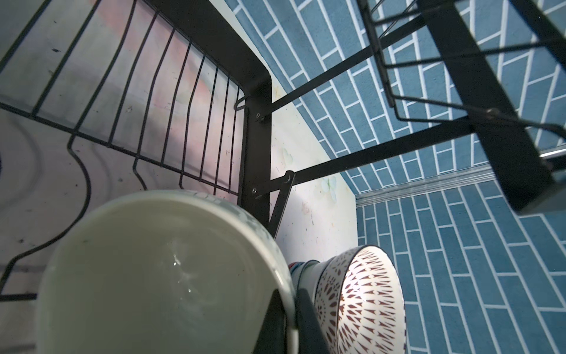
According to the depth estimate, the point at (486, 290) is 460 mm from the camera.
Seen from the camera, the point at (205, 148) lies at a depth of 231 mm.
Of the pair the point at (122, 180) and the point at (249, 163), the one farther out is the point at (249, 163).
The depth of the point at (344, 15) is 358 mm.
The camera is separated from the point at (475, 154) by 550 mm.
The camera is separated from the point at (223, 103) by 274 mm.
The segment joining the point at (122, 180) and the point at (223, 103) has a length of 159 mm.
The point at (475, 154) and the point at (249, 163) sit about 647 mm from each other.
